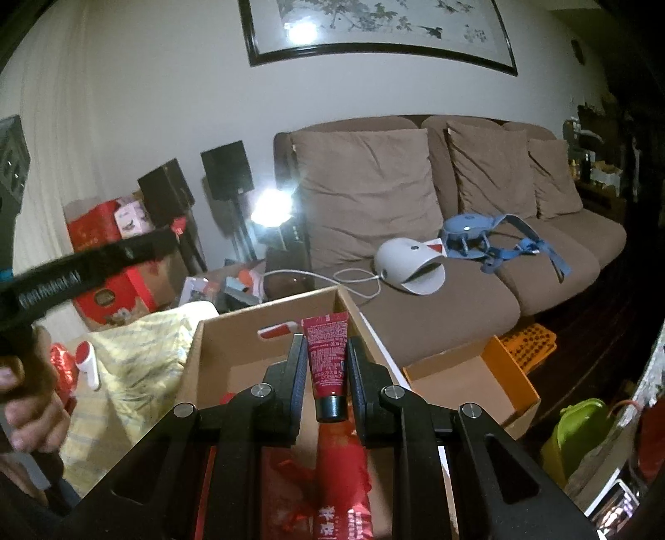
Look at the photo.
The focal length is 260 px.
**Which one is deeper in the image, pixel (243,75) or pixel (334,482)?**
Pixel (243,75), I'd say.

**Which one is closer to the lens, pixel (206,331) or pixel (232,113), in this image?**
That would be pixel (206,331).

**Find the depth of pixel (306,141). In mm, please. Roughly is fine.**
889 millimetres, roughly.

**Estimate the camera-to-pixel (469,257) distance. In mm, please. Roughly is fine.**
About 784 millimetres.

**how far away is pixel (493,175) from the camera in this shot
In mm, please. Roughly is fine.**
Somewhere near 931 millimetres.

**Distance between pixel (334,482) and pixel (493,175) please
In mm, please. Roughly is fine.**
About 1254 millimetres, straight-line.

